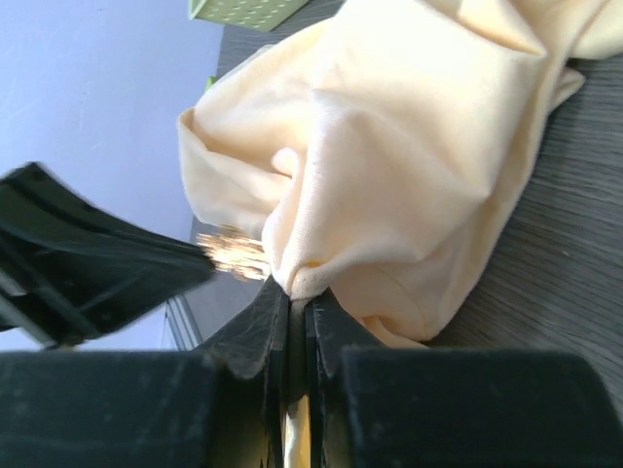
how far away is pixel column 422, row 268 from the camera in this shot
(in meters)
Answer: about 0.18 m
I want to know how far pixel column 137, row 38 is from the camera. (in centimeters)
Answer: about 62 cm
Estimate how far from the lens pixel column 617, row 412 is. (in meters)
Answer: about 0.03 m
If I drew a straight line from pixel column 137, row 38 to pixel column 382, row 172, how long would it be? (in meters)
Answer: about 0.60 m
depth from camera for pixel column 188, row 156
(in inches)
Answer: about 13 in
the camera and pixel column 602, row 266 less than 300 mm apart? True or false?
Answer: true
